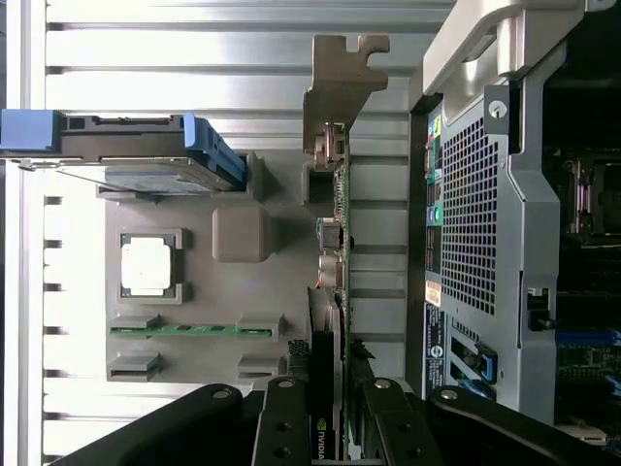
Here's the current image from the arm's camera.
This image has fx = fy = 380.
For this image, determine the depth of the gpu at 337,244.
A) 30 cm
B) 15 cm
B) 15 cm
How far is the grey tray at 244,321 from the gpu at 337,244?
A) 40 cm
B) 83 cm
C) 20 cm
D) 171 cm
C) 20 cm
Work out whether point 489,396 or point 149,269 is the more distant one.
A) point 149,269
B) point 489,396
A) point 149,269
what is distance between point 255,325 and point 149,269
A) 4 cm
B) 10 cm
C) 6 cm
B) 10 cm
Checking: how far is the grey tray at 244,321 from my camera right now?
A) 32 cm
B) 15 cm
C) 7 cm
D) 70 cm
A) 32 cm
